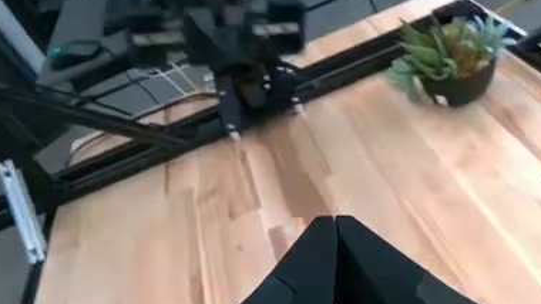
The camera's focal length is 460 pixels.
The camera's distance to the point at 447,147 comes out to 551 millimeters.
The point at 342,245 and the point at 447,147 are 505 millimeters apart.
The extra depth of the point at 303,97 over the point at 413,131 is 127 millimeters.
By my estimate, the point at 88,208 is 713 millimeters from the camera.
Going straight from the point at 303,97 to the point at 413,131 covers 193 millimeters.
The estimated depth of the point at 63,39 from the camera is 1148 millimeters.
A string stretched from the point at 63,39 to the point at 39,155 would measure 511 millimeters.
